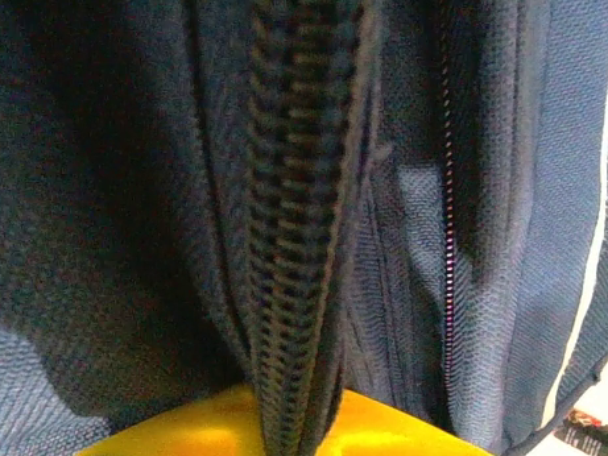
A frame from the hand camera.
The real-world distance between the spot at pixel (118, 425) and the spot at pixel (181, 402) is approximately 10 millimeters.
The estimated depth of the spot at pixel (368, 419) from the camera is 74 millimeters.
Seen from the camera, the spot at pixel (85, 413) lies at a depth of 73 millimeters.
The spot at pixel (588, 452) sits 495 millimeters from the camera.
